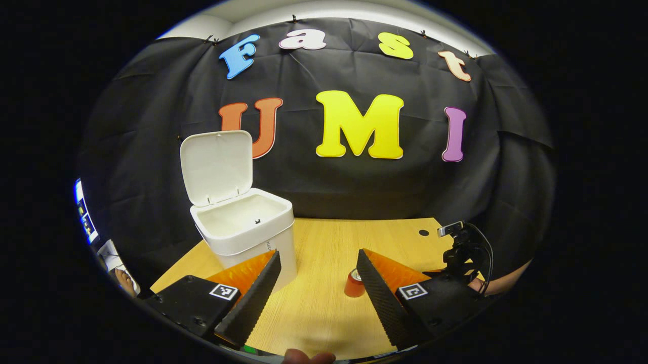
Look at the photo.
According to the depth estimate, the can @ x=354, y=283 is 31.6 cm from the camera.
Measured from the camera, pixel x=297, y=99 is 55.2 cm away.
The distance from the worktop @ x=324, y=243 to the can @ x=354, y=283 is 28.6 cm.
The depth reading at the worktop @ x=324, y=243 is 59.3 cm.
